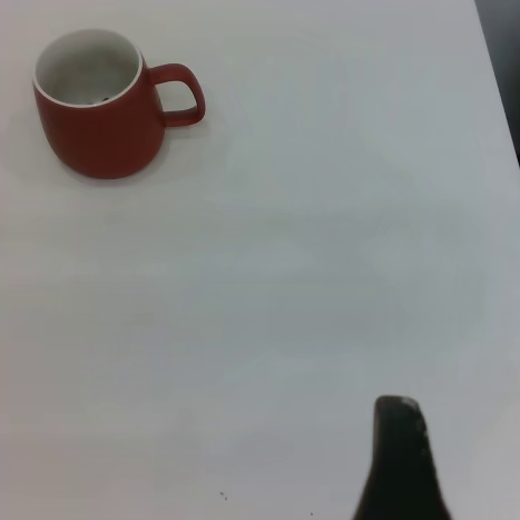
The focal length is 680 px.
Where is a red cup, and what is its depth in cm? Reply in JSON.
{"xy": [97, 113], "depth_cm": 49.3}
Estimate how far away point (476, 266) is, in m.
0.533
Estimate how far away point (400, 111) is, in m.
0.606
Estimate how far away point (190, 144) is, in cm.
58.2
